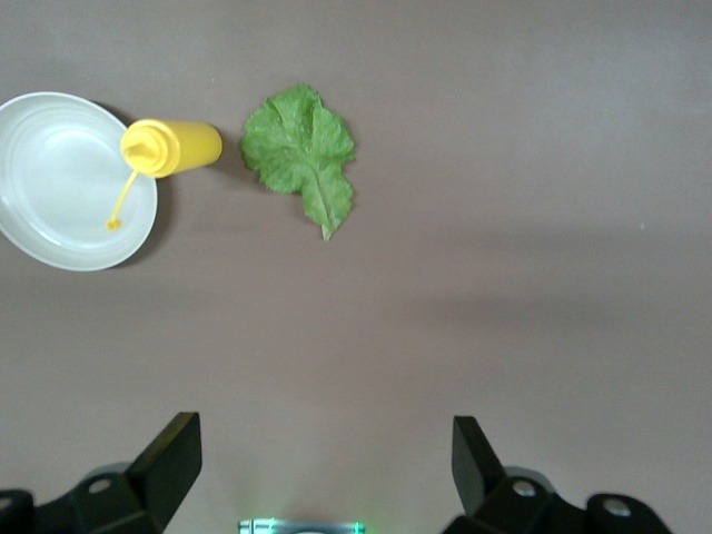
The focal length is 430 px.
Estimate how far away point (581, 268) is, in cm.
53.9
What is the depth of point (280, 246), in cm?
52.8
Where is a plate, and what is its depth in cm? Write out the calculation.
Position in the image: (65, 171)
Endpoints: (78, 97), (78, 270)
Size in the image = 270 − 97 = 173 px
Real size ≈ 19.6 cm
Distance from the camera = focal length × real size ÷ size in the image = 430 × 19.6 ÷ 173 = 48.7 cm
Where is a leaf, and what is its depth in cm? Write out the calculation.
Position in the image: (297, 144)
Endpoints: (259, 108), (350, 200)
Size in the image = √((350 − 259)² + (200 − 108)²) = 129 px
Real size ≈ 14.3 cm
Distance from the camera = focal length × real size ÷ size in the image = 430 × 14.3 ÷ 129 = 47.7 cm
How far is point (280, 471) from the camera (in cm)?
63.3
